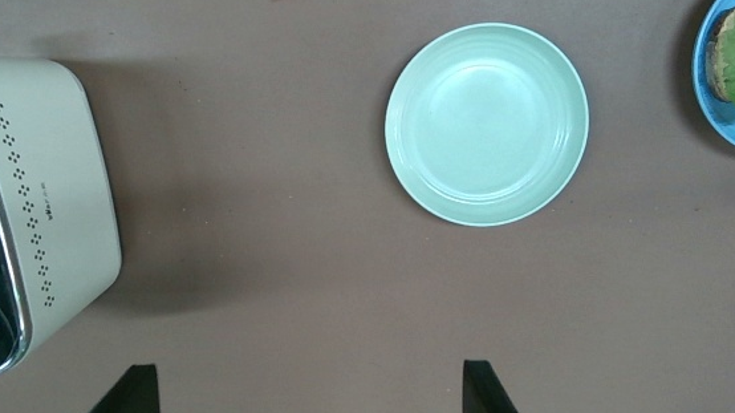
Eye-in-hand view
<question>Let's figure out how wide the pale green plate is.
1: 94.1 centimeters
2: 56.3 centimeters
3: 20.2 centimeters
4: 33.7 centimeters</question>
<answer>3</answer>
<question>Let me know the depth of the toaster.
1: 72.8 centimeters
2: 40.9 centimeters</question>
<answer>2</answer>
<question>How much distance separates the camera from the pale green plate?
1: 52.0 centimeters
2: 208.6 centimeters
3: 131.3 centimeters
4: 82.6 centimeters</question>
<answer>1</answer>
